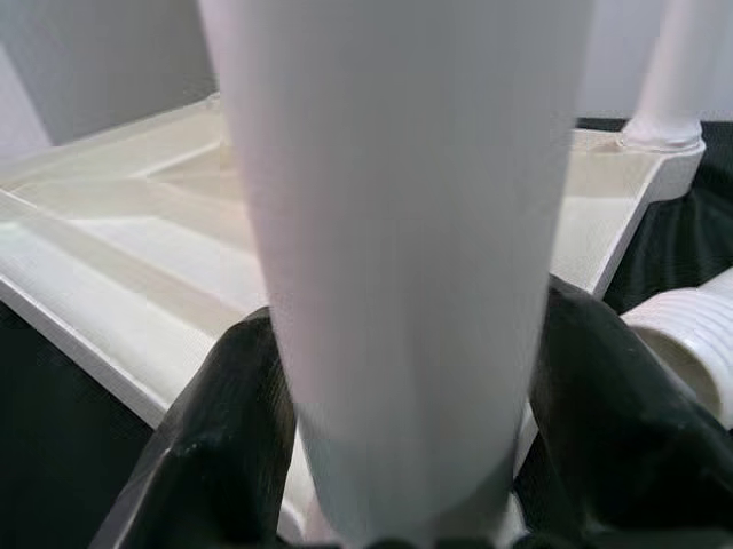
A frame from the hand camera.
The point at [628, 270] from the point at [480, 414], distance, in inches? Approximately 9.4 inches
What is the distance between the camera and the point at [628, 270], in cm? Approximately 26.0 centimetres
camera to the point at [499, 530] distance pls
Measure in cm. Approximately 7.3 centimetres
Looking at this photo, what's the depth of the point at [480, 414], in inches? Approximately 2.4 inches
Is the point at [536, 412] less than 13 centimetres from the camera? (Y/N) Y
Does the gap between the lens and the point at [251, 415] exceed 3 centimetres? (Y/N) Y
